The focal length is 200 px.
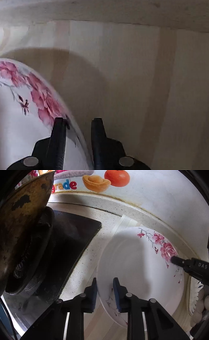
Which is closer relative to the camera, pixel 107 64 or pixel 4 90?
pixel 107 64

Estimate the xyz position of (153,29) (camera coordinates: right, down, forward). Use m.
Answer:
(0.035, -0.038, 0.131)

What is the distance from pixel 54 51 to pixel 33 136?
0.250ft

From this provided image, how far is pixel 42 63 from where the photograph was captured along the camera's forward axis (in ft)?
0.53

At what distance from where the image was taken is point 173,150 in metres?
0.12

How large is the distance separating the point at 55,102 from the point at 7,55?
0.10 metres

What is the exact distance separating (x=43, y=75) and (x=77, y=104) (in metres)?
0.04

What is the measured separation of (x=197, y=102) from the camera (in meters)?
0.12

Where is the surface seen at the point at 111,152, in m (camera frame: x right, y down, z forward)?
(0.004, 0.032, 0.090)

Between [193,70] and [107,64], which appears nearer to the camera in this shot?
[193,70]

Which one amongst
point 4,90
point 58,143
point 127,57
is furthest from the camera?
point 4,90

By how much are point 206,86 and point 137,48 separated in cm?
5.4

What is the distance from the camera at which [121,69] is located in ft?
0.45

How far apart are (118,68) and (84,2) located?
5.1cm

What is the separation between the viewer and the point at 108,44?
142 mm

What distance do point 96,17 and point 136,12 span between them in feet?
0.11

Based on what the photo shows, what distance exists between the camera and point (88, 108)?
14.1 centimetres

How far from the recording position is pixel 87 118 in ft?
0.46

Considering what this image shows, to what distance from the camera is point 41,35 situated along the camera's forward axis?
166 mm

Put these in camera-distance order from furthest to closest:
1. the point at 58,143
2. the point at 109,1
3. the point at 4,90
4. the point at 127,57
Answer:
1. the point at 4,90
2. the point at 127,57
3. the point at 109,1
4. the point at 58,143

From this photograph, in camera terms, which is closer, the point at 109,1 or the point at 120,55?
the point at 109,1

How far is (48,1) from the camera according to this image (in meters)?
0.13

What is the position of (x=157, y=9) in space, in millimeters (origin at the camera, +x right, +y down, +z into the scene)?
(33, -45, 110)
